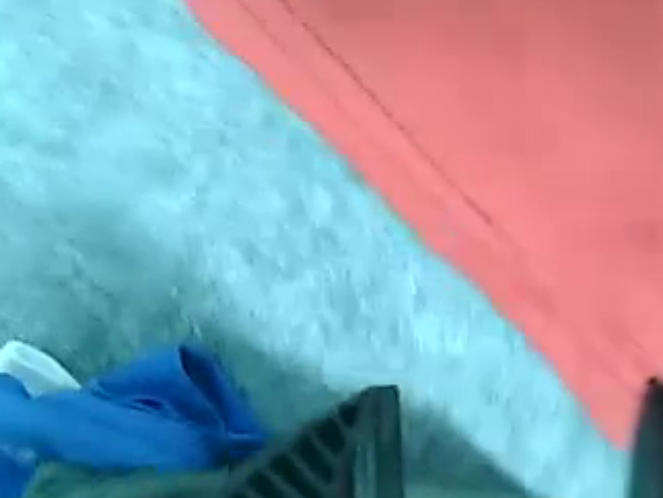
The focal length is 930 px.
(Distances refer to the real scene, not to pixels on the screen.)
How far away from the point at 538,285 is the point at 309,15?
0.264 ft

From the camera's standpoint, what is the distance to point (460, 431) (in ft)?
0.751

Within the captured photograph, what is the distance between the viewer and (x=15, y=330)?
0.847 ft

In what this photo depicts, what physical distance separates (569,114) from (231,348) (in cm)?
10.3

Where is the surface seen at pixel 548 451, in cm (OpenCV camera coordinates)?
(5.3, 5.0, 22.4)

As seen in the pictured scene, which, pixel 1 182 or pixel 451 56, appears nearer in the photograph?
pixel 451 56

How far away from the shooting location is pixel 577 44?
0.642 feet

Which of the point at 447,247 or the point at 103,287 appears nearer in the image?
the point at 447,247

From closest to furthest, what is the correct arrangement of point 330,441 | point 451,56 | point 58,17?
point 330,441, point 451,56, point 58,17

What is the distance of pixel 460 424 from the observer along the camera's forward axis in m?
0.229

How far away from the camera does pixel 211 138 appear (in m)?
0.227

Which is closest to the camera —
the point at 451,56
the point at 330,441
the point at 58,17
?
the point at 330,441

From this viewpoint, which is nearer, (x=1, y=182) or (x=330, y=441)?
(x=330, y=441)

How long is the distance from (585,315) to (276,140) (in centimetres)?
8.3

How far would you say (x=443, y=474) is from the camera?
0.766ft

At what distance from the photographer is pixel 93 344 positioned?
252mm

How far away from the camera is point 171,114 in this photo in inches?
8.97

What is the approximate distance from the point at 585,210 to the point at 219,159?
8.8cm

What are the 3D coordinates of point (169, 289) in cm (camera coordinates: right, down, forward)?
(-4.0, 1.0, 24.1)

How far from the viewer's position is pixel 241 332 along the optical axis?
0.782 ft

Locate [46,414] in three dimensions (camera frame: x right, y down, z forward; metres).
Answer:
(-0.062, 0.036, 0.214)

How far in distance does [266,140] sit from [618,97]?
8.2cm
